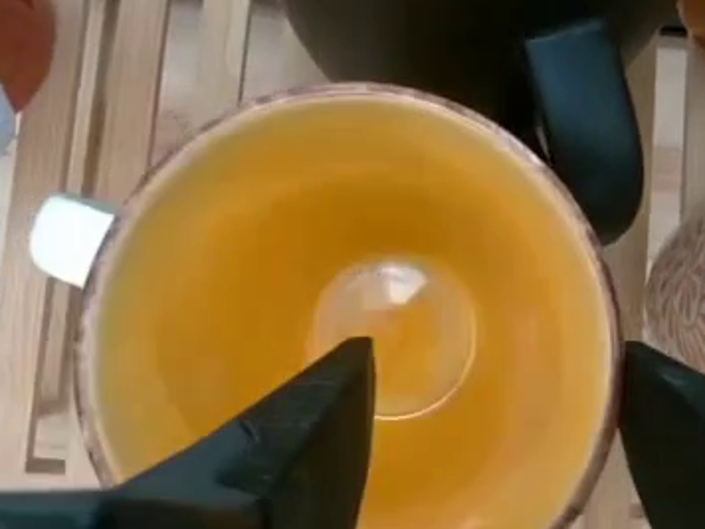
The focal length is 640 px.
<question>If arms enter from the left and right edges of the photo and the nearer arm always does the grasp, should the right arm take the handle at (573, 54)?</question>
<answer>yes</answer>
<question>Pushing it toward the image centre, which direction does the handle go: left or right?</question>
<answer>left</answer>
